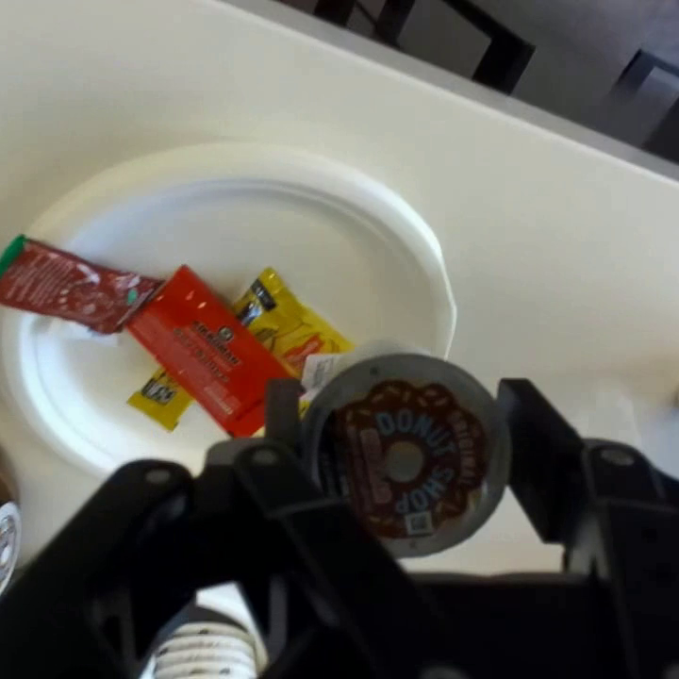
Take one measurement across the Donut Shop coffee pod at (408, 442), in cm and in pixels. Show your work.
Physical size ≈ 4.8 cm
Edge pixels: (336, 376), (488, 516)
Size in the image = √((488 − 336)² + (516 − 376)²) = 207 px
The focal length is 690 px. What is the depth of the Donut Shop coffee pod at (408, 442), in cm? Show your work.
Distance = focal length × physical size ÷ size in the image = 690 × 4.8 ÷ 207 = 16.0 cm
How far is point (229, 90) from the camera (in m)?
0.270
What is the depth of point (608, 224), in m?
0.344
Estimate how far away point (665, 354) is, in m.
0.413
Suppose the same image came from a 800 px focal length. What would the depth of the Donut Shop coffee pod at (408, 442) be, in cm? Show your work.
Distance = focal length × physical size ÷ size in the image = 800 × 4.8 ÷ 207 = 18.6 cm
